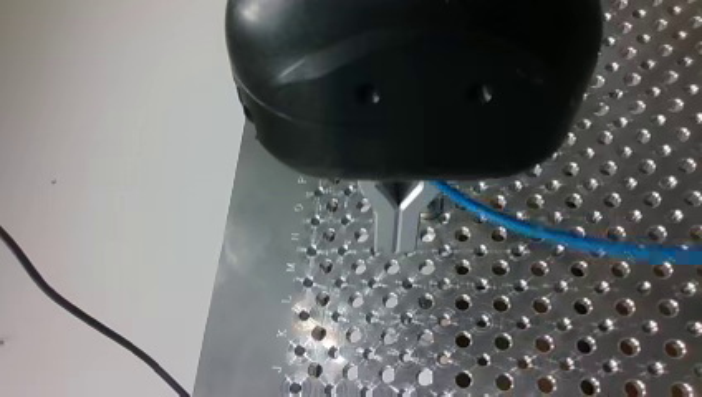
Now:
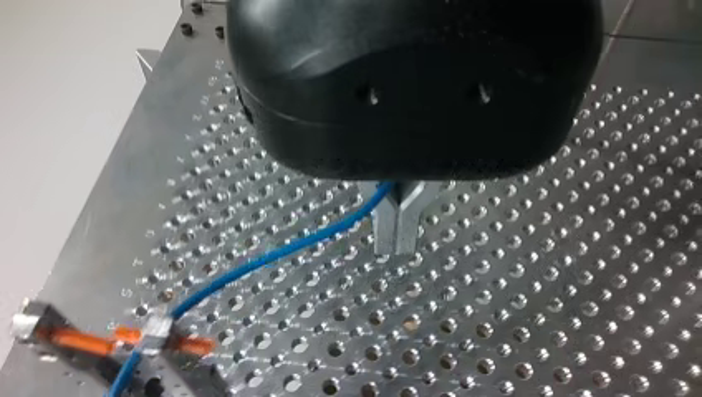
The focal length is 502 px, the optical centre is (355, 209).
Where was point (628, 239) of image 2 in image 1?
out of view
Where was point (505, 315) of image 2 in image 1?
[651, 64]
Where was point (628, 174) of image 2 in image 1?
out of view
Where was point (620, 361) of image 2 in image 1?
out of view
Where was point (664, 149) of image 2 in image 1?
out of view
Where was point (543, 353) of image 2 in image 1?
[692, 88]
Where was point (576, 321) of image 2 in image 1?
out of view
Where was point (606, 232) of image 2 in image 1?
out of view
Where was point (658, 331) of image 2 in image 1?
out of view
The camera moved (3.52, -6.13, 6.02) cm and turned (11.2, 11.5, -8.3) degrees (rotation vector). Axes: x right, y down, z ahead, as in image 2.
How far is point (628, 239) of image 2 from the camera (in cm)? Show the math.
In image 1: out of view, so can't triangulate
Estimated depth ~ 31.5 cm
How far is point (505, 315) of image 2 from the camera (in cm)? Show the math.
In image 1: (651, 64)
Lens distortion: small
With the camera's turn undone = (651, 64) rotated by (-11.2, -11.5, 8.3) degrees = (531, 206)
Disparity in y = 206 - 315 = -109 px
Pixels from centre = 206 - 209 = -3 px
Depth = (focal length * move down - pixels from centre * move ahead) / disparity = (502 * (-6.13) - (-3) * 6.02) / (-109) = (-3077.26 - (-18.06)) / (-109) = -3059.2 / (-109) = 28.1 cm
